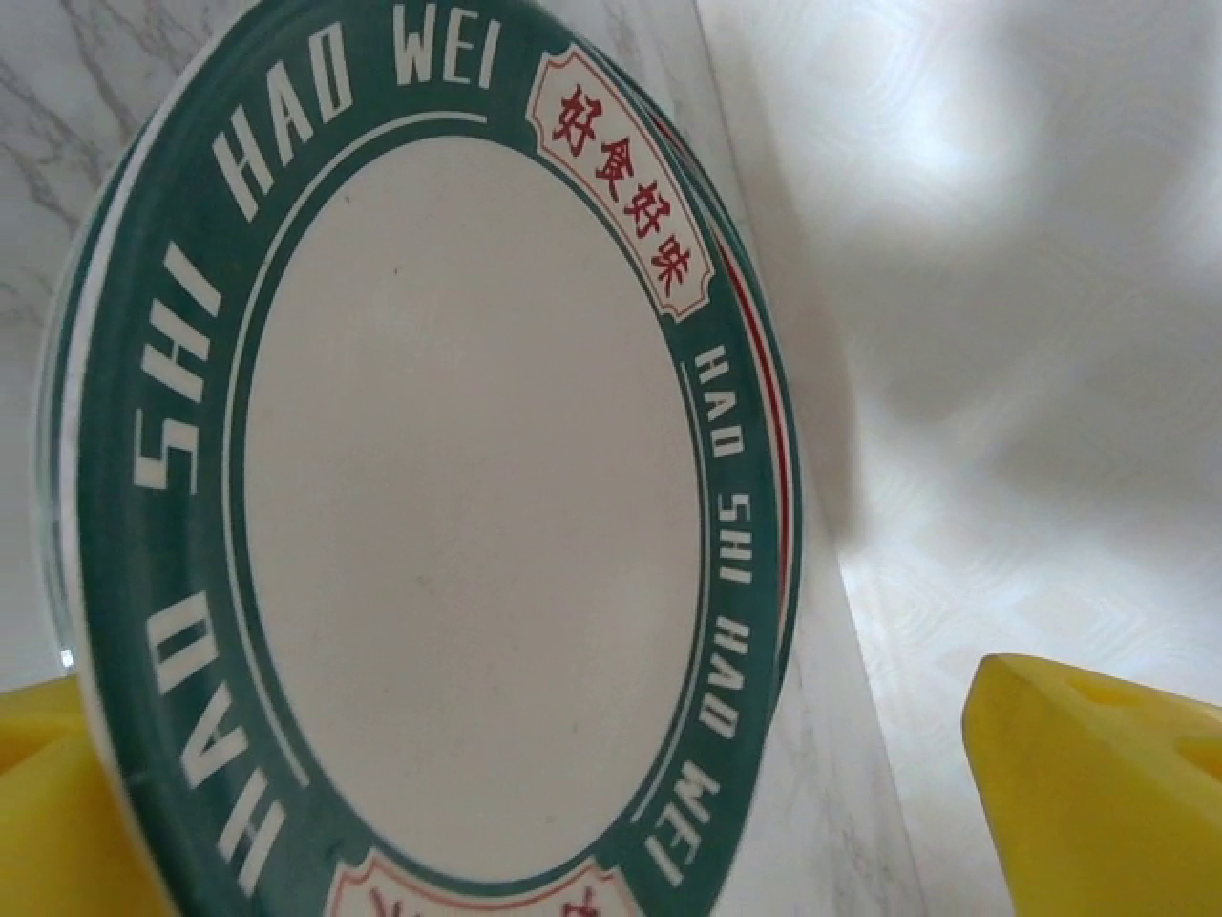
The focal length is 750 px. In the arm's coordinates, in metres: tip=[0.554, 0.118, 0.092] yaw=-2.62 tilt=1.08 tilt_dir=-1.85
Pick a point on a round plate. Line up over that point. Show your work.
Round plate: at (426, 497)
Spot straight below the gripper: (386, 656)
Gap right in the picture ≈ 0.009 m
Gap up in the picture ≈ 0.027 m
Picture right, in the arm's axes = (cos(yaw), sin(yaw)) = (cos(-2.62), sin(-2.62)) = (-0.867, -0.498)
Picture up, in the arm's axes = (-sin(yaw), cos(yaw)) = (0.498, -0.867)
Move = gap right × picture right + gap up × picture up = 0.009 × (-0.867, -0.498) + 0.027 × (0.498, -0.867) = (0.006, -0.028) m
Target = tip + move = (0.554, 0.118) + (0.006, -0.028) = (0.560, 0.090) m
Length of the move = √(0.006² + (-0.028)²) = 0.029 m
Already lined up (within 0.02 m)? 0.029 ≥ 0.02, so no
